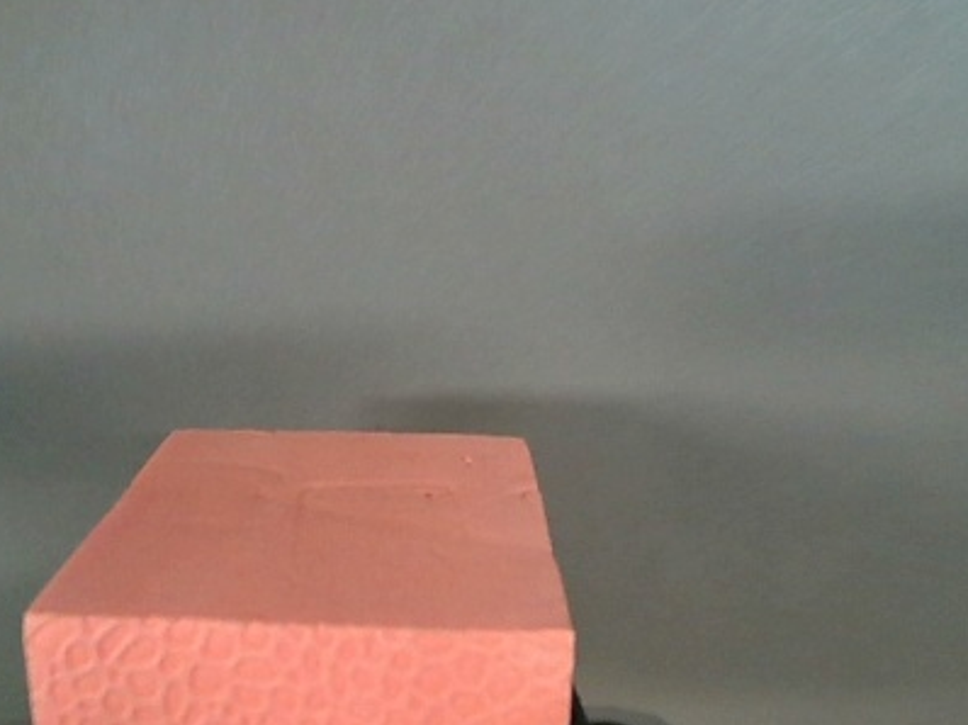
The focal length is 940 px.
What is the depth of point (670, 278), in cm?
20.0
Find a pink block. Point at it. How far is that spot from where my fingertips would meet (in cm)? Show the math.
Where the fingertips would meet: pixel (338, 653), depth ≈ 16.4 cm
Pink block: pixel (322, 609), depth ≈ 10.1 cm
Ahead = object depth − fingertip depth = 10.1 − 16.4 = -6.3 cm
Right of the fingertips ≈ 0.2 cm
Down from the fingertips ≈ -2.8 cm
Distance = √(ahead² + right² + down²) = √((-6.3)² + 0.2² + (-2.8)²) = 6.9 cm
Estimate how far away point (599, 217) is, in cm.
19.9
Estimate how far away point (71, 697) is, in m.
0.102
